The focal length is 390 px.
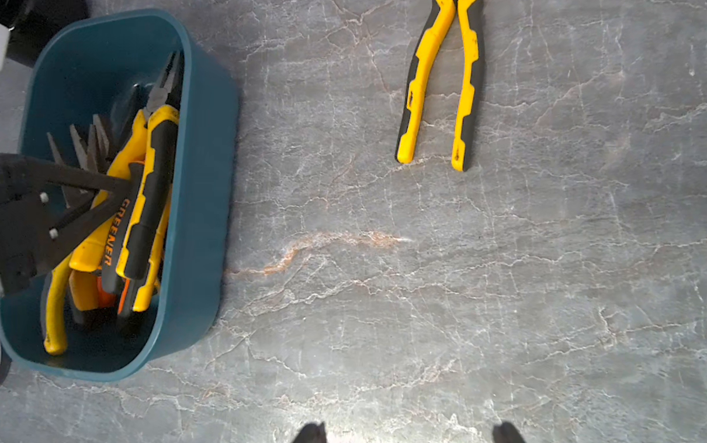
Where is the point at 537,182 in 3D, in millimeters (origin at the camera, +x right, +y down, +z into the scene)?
(122, -24, 245)

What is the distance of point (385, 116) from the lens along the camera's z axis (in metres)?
0.30

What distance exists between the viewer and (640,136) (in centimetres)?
22.4

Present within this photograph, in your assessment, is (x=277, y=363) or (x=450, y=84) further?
(x=277, y=363)

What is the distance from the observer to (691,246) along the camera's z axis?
0.674ft

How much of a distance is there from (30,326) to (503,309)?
1.137 ft

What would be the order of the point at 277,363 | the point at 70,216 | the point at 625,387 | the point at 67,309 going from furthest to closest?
the point at 67,309
the point at 277,363
the point at 70,216
the point at 625,387

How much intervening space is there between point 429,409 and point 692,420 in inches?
5.92

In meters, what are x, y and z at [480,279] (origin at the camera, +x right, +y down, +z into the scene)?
(0.085, 0.036, 0.252)

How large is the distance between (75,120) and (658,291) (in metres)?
0.45

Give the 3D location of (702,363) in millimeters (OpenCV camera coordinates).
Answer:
(197, 75, 197)

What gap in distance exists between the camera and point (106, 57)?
359mm

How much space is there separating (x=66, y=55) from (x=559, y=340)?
42.0cm

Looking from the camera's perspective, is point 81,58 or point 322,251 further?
point 81,58

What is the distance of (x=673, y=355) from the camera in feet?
0.67

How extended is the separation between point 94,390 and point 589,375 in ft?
1.31

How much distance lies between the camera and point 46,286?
1.053ft

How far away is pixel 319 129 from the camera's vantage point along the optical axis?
31.7cm

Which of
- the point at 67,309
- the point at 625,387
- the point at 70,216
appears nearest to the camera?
the point at 625,387

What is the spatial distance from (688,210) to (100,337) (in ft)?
1.41

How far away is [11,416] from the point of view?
1.346 ft

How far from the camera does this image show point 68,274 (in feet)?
1.05
